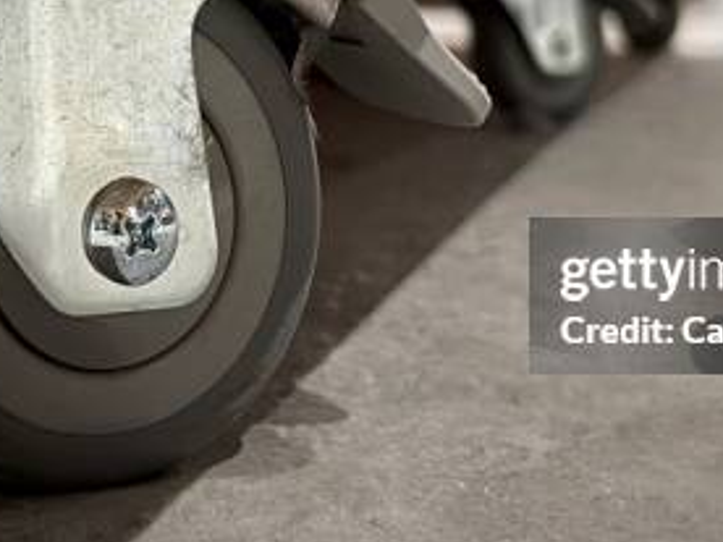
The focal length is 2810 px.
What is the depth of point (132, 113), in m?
0.411
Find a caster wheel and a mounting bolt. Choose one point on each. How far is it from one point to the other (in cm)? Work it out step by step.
Caster wheel: pixel (37, 352), depth ≈ 41.5 cm
Mounting bolt: pixel (129, 231), depth ≈ 40.9 cm
Gap in the image plane ≈ 2.3 cm
Depth gap = 41.5 - 40.9 = 0.6 cm
Straight-line distance = √(gap in the image plane² + depth gap²) = √(2.3² + 0.6²) = 2.4 cm
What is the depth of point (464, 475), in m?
0.445
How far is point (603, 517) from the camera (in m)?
0.424
